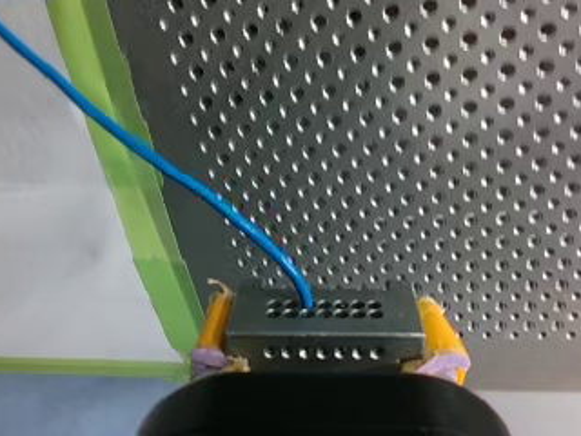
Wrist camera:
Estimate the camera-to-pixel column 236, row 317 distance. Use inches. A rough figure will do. ~5 inches
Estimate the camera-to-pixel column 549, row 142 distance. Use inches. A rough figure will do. ~13 inches
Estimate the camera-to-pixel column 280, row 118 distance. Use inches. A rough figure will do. ~14 inches
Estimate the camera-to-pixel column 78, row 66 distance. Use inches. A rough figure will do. ~14 inches
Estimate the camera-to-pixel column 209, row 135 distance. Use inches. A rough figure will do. ~14 inches
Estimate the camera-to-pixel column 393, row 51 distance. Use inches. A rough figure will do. ~12 inches
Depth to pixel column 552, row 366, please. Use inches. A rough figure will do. ~17 inches
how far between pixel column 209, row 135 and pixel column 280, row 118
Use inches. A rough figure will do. ~2 inches
